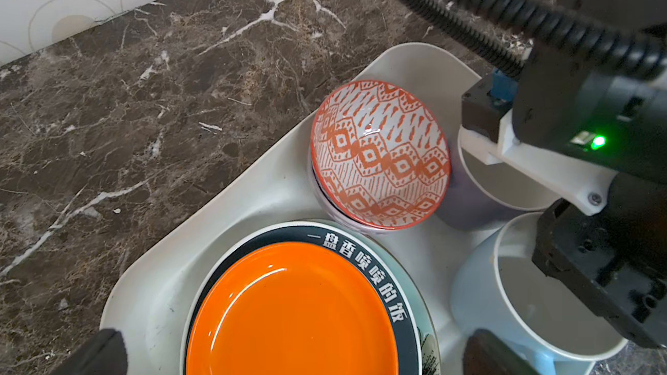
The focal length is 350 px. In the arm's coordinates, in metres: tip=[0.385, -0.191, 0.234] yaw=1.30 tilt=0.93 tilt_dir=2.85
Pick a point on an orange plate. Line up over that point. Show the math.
Orange plate: at (286, 313)
Spot straight below the gripper: (285, 343)
Offset right in the picture ≈ 0.001 m
Offset up in the picture ≈ 0.019 m
Picture right, in the arm's axes = (cos(yaw), sin(yaw)) = (cos(1.30), sin(1.30)) = (0.267, 0.964)
Picture up, in the arm's axes = (-sin(yaw), cos(yaw)) = (-0.964, 0.267)
Move = offset right × picture right + offset up × picture up = 0.001 × (0.267, 0.964) + 0.019 × (-0.964, 0.267) = (-0.018, 0.006) m
Target = tip + move = (0.385, -0.191) + (-0.018, 0.006) = (0.367, -0.185) m
Length of the move = √((-0.018)² + 0.006²) = 0.019 m
Already lined up (within 0.02 m)? 0.019 < 0.02, so yes
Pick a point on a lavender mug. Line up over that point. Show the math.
Lavender mug: at (467, 206)
Spot straight below the gripper: (285, 343)
Offset right in the picture ≈ 0.147 m
Offset up in the picture ≈ 0.090 m
Picture right, in the arm's axes = (cos(yaw), sin(yaw)) = (cos(1.30), sin(1.30)) = (0.267, 0.964)
Picture up, in the arm's axes = (-sin(yaw), cos(yaw)) = (-0.964, 0.267)
Move = offset right × picture right + offset up × picture up = 0.147 × (0.267, 0.964) + 0.090 × (-0.964, 0.267) = (-0.048, 0.166) m
Target = tip + move = (0.385, -0.191) + (-0.048, 0.166) = (0.337, -0.025) m
Length of the move = √((-0.048)² + 0.166²) = 0.173 m
Already lined up (within 0.02 m)? 0.173 ≥ 0.02, so no
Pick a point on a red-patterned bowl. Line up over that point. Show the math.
Red-patterned bowl: at (382, 154)
Spot straight below the gripper: (285, 343)
Offset right in the picture ≈ 0.091 m
Offset up in the picture ≈ 0.145 m
Picture right, in the arm's axes = (cos(yaw), sin(yaw)) = (cos(1.30), sin(1.30)) = (0.267, 0.964)
Picture up, in the arm's axes = (-sin(yaw), cos(yaw)) = (-0.964, 0.267)
Move = offset right × picture right + offset up × picture up = 0.091 × (0.267, 0.964) + 0.145 × (-0.964, 0.267) = (-0.115, 0.126) m
Target = tip + move = (0.385, -0.191) + (-0.115, 0.126) = (0.270, -0.065) m
Length of the move = √((-0.115)² + 0.126²) = 0.171 m
Already lined up (within 0.02 m)? 0.171 ≥ 0.02, so no
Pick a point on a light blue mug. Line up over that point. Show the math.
Light blue mug: at (472, 287)
Spot straight below the gripper: (285, 343)
Offset right in the picture ≈ 0.135 m
Offset up in the picture ≈ 0.031 m
Picture right, in the arm's axes = (cos(yaw), sin(yaw)) = (cos(1.30), sin(1.30)) = (0.267, 0.964)
Picture up, in the arm's axes = (-sin(yaw), cos(yaw)) = (-0.964, 0.267)
Move = offset right × picture right + offset up × picture up = 0.135 × (0.267, 0.964) + 0.031 × (-0.964, 0.267) = (0.006, 0.138) m
Target = tip + move = (0.385, -0.191) + (0.006, 0.138) = (0.391, -0.053) m
Length of the move = √(0.006² + 0.138²) = 0.138 m
Already lined up (within 0.02 m)? 0.138 ≥ 0.02, so no
